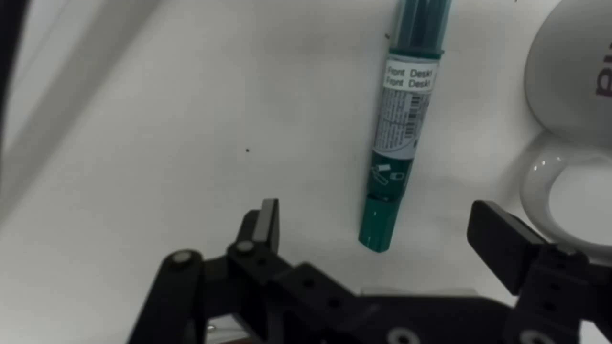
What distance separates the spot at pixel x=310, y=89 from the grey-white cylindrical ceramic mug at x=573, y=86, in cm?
11.4 cm
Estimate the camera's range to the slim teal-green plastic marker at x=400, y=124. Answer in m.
0.166 m
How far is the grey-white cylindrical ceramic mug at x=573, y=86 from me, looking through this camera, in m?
0.144 m
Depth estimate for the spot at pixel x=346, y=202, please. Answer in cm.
20.6 cm
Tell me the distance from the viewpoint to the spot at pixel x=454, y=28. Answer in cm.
16.9 cm
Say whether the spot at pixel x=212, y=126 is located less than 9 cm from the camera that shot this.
No
